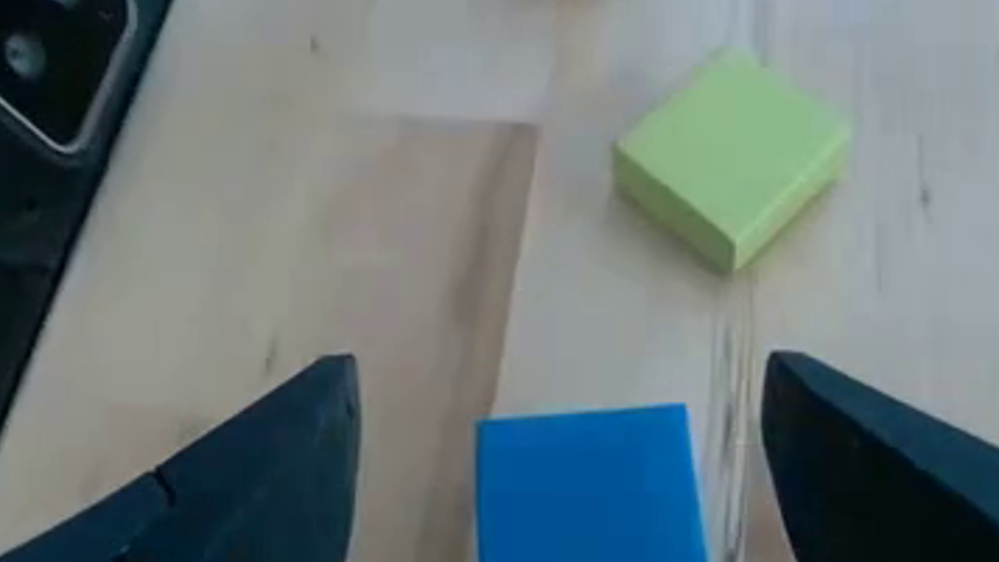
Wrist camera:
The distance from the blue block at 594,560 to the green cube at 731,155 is 3.0 inches.
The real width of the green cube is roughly 1.4 inches.
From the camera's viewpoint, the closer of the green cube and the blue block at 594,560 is the blue block.
